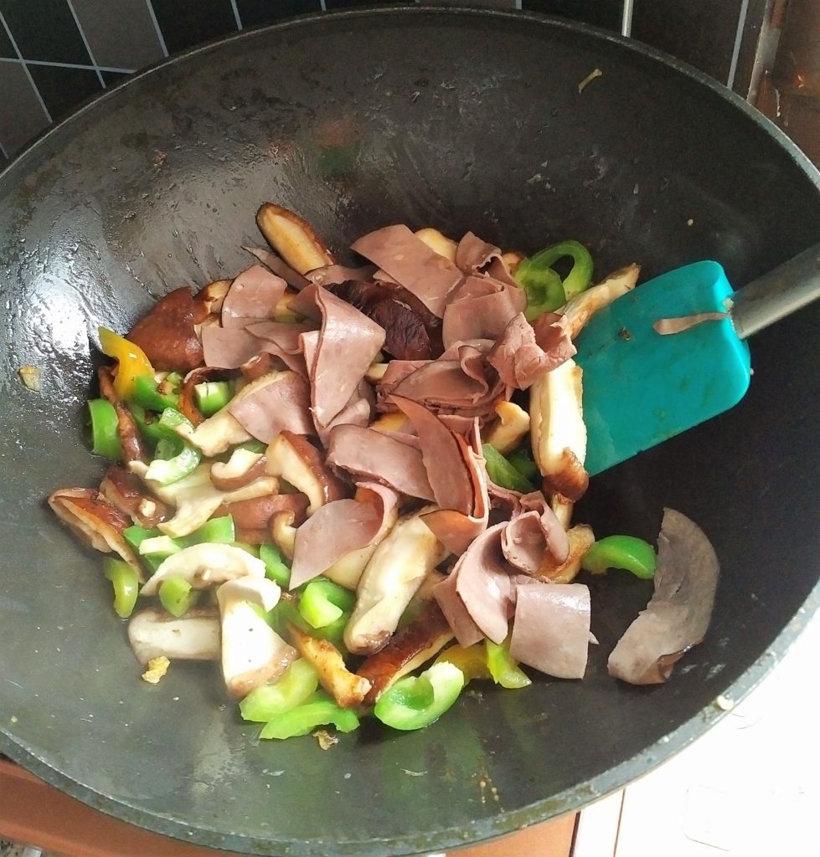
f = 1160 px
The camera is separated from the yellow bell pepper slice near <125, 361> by 0.544 m.
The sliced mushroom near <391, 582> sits 0.496 m from the camera.
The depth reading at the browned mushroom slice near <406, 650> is 0.483 m.
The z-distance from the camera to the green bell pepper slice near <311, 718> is 0.467 m.
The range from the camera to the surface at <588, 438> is 0.530 m.
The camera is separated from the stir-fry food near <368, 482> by 0.517 m.
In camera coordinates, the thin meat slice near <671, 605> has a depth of 0.476 m.
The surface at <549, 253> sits 0.574 m from the camera.
